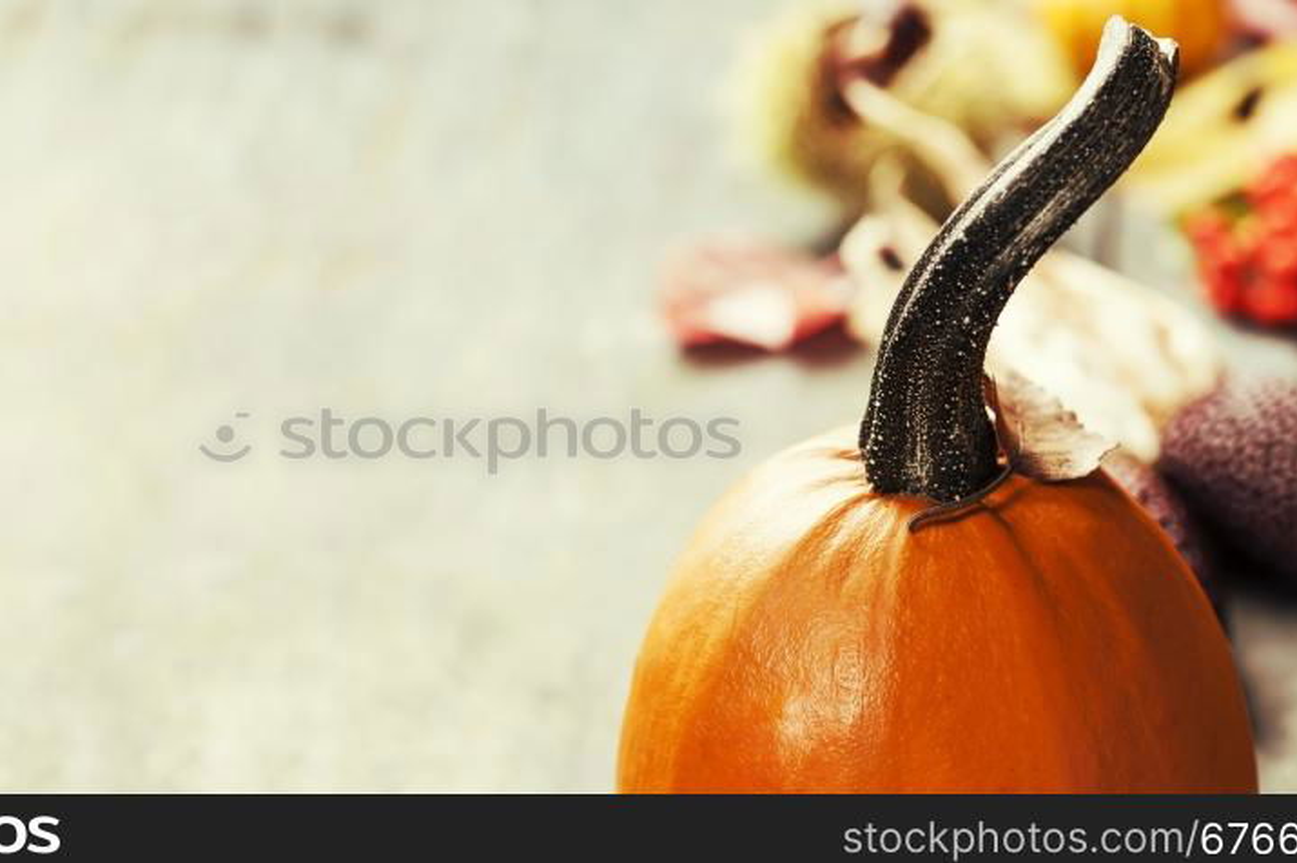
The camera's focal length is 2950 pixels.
To pick up the orange pumpkin seen at 956,581, how wide is it across? Measure in centimeters. A rough figure will do. Tell me briefly.
The orange pumpkin seen at 956,581 measures 10 cm across.
The length of the orange pumpkin seen at 956,581 is what? Measure in centimeters. A rough figure will do. Use a full sentence.
The span of the orange pumpkin seen at 956,581 along its longest direction is 16 cm.
What is the direct line distance between the dried leaf seen at 751,294 and the orange pumpkin seen at 956,581? Measure in centimeters. A rough figure will do. Reply in plain English.
Straight-line distance, the dried leaf seen at 751,294 to the orange pumpkin seen at 956,581: 38 cm.
Which object lies further away from the lens, the dried leaf seen at 751,294 or the orange pumpkin seen at 956,581? Use a full sentence.
Between the dried leaf seen at 751,294 and the orange pumpkin seen at 956,581, the object deeper in the scene is the dried leaf.
